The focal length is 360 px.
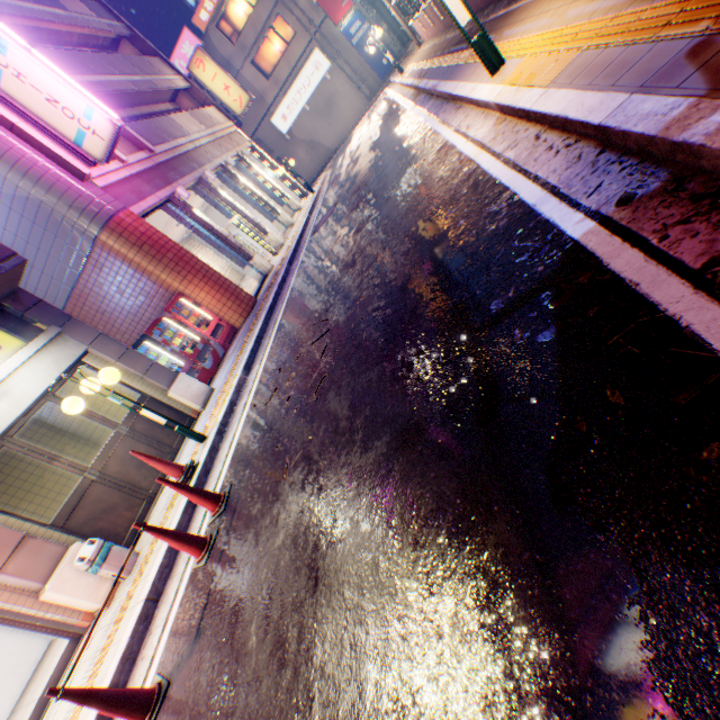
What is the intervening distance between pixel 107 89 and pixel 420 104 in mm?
12088

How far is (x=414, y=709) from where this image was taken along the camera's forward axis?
1512 millimetres

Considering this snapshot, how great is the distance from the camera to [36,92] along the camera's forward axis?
9.45m

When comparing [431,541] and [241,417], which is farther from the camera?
[241,417]

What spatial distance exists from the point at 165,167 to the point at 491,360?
1571 cm

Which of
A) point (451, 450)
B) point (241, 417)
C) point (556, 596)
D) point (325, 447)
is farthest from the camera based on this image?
point (241, 417)

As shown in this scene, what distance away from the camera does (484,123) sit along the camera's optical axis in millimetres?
4969

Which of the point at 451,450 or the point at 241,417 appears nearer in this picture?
the point at 451,450

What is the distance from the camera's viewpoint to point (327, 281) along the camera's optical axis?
697 centimetres

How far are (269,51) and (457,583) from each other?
36.2 m

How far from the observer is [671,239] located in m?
1.79

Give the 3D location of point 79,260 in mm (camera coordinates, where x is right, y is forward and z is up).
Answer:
(-8175, 10484, 2900)

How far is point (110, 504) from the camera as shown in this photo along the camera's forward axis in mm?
6238

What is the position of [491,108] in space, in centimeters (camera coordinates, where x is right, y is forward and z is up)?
(175, 482, 337)

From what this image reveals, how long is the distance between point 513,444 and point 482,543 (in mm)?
504

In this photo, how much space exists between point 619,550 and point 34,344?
8798 mm

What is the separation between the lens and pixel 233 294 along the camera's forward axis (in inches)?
464

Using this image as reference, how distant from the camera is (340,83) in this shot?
91.8ft

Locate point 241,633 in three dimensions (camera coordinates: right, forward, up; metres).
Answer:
(-0.91, 2.76, -2.10)

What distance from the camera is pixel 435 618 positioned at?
166 cm

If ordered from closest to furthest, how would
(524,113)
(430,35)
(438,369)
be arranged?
(438,369)
(524,113)
(430,35)

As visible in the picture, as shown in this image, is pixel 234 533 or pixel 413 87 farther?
pixel 413 87

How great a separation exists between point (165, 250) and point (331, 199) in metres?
6.56
